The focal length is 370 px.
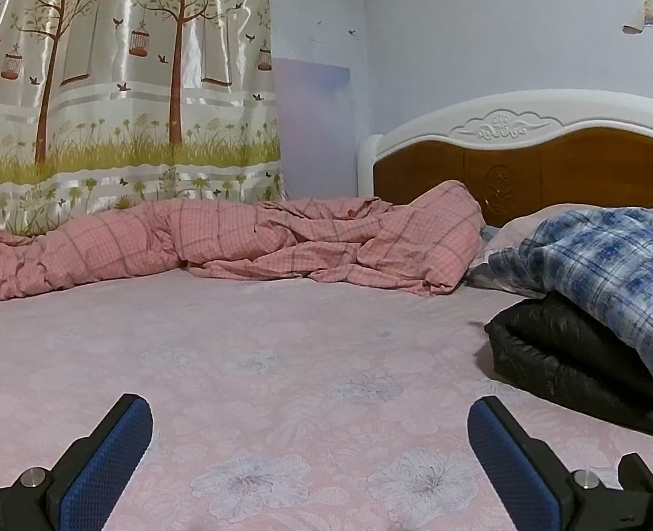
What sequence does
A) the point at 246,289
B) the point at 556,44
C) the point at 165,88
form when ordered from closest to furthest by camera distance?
the point at 246,289
the point at 556,44
the point at 165,88

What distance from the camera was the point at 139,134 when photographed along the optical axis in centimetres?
110.1

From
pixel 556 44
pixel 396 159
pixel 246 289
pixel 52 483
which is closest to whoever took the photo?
pixel 52 483

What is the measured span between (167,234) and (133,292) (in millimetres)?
284

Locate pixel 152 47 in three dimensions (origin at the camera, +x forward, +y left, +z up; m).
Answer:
(1.086, 0.617, 0.810)

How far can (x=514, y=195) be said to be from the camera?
42.73 inches

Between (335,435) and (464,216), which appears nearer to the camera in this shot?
(335,435)

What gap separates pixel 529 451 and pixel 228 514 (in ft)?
0.638

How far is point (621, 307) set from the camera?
238 millimetres

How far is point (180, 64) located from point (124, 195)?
55.9 centimetres

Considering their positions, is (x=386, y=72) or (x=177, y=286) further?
(x=386, y=72)

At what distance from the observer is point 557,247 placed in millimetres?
334

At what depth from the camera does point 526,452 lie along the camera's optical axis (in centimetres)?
7.4

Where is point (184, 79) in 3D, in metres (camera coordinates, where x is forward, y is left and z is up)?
(1.210, 0.523, 0.712)

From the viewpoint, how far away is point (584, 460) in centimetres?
20.3

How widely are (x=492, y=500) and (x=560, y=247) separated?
259mm

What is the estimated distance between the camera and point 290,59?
1.495 meters

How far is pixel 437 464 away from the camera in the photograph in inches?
9.29

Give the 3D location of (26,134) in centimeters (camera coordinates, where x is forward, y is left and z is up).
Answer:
(96.2, 107.2, 50.0)

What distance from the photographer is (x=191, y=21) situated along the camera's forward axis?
46.92 inches

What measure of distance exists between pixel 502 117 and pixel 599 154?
0.381 meters

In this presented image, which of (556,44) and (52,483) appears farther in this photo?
(556,44)

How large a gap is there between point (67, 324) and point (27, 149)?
90.8 cm
